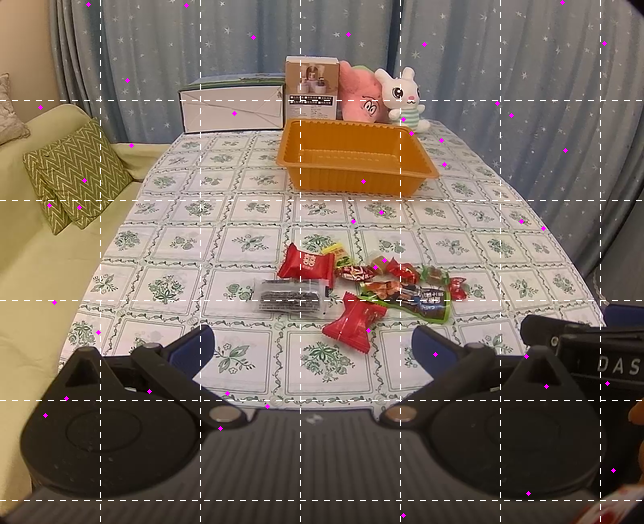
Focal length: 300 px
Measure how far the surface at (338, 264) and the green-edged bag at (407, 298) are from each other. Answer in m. 0.099 m
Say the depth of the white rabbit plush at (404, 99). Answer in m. 0.659 m
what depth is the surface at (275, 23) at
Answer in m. 0.811 m
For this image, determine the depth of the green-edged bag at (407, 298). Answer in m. 0.330 m
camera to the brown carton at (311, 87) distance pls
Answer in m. 0.662 m
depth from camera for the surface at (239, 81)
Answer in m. 0.660 m
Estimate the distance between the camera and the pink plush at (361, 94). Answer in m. 0.692 m
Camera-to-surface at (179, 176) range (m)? 0.541 m
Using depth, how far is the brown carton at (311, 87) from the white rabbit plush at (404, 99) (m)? 0.237 m
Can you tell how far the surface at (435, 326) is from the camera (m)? 0.323 m
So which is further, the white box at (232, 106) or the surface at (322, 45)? The surface at (322, 45)
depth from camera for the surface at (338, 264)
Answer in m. 0.380 m
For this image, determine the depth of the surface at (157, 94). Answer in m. 1.031 m
